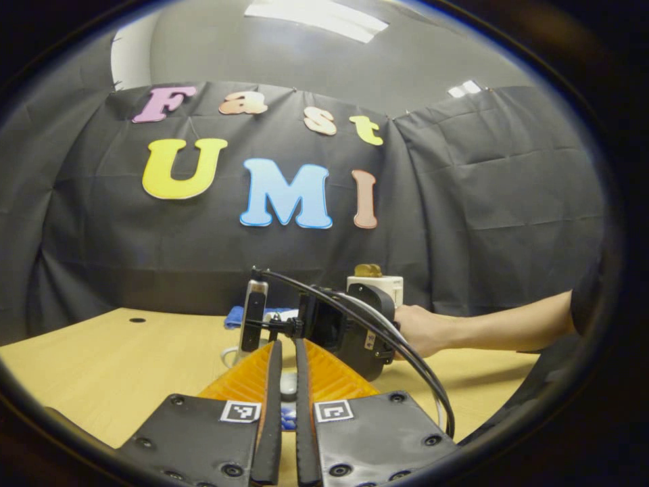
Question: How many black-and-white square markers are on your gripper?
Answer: Two markers.

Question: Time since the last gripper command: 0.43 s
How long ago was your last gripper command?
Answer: My last gripper command was 0.43 s ago.

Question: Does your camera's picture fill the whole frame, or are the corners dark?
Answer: The corners are dark, because the wide-angle lens gives a rounded view.

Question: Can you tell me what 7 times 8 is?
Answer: 7 times 8 is 56.

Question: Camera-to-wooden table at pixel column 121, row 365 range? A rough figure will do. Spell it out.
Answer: twenty centimetres

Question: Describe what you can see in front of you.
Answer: I see a light wooden table with a black device and cables on it, and a person's arm reaching in from the right. Behind the table hangs black fabric with colourful letters on it. My gripper's orange and black fingers are at the bottom of the view.

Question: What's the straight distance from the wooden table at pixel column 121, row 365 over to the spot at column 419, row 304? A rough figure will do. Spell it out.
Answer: one hundred eighteen centimetres

